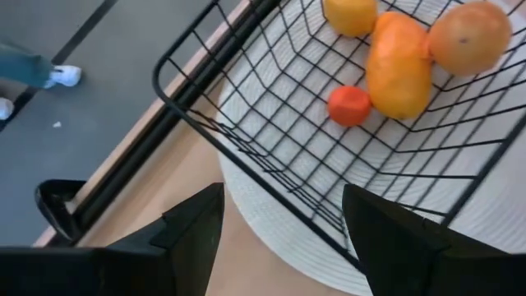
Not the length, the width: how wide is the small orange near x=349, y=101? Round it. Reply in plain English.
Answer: Around 4 cm, I'd say.
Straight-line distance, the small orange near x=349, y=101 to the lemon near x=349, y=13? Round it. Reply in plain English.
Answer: 10 cm or so.
